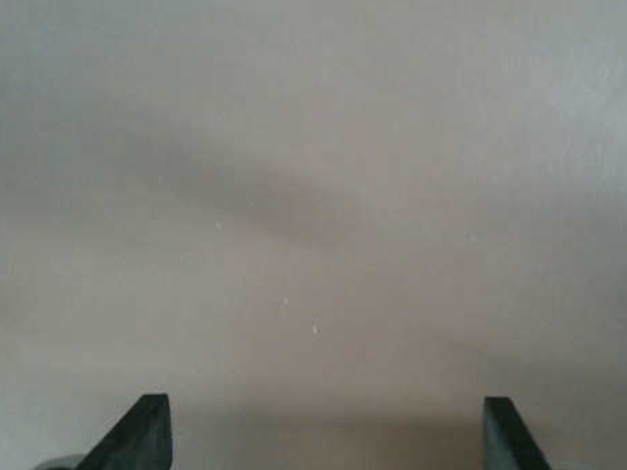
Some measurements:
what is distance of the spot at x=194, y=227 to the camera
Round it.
~12 inches
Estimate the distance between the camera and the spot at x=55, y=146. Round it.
~12 inches
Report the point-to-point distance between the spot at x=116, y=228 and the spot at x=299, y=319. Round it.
~5 inches
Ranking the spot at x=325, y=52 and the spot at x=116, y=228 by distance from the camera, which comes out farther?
the spot at x=116, y=228
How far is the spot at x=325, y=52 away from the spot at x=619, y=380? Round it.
~10 inches
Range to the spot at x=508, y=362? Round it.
~13 inches
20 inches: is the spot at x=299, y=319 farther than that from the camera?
no
